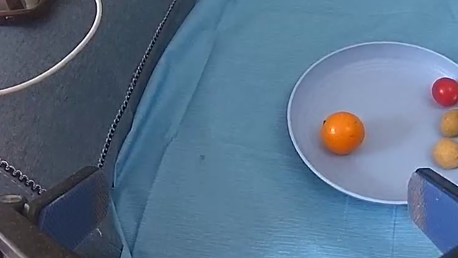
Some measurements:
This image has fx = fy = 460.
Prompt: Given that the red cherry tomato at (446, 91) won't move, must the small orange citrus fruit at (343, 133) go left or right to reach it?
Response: right

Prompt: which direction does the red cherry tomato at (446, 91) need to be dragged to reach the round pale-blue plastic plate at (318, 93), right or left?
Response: left

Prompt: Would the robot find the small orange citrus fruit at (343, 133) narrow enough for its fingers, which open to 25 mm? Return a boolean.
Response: False

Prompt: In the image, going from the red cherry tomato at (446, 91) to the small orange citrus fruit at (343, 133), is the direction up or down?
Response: down

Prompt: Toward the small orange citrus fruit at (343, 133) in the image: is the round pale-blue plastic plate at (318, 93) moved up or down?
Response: down

